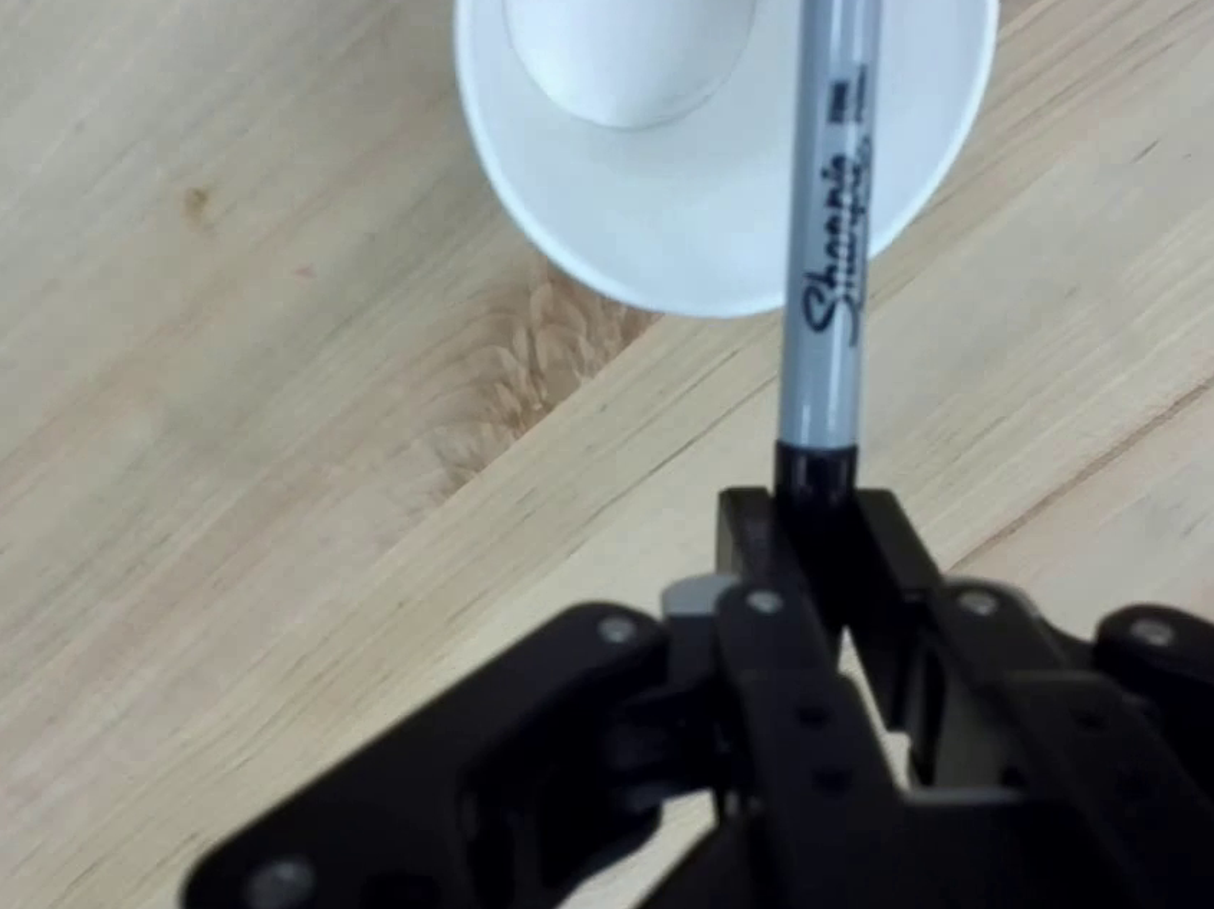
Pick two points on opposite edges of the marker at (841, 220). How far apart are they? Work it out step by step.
Real size ≈ 1.2 cm
Edges: (790, 218), (870, 222)
Size in the image = √((870 - 790)² + (222 - 218)²) = 80 px
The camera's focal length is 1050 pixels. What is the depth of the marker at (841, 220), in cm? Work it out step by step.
Distance from the camera = focal length · real size / size in the image = 1050 · 1.2 / 80 = 15.8 cm
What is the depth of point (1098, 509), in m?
0.367
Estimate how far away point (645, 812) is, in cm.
12.3
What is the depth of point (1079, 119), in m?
0.299
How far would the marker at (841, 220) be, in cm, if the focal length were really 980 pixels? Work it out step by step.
Distance from the camera = focal length · real size / size in the image = 980 · 1.2 / 80 = 14.7 cm
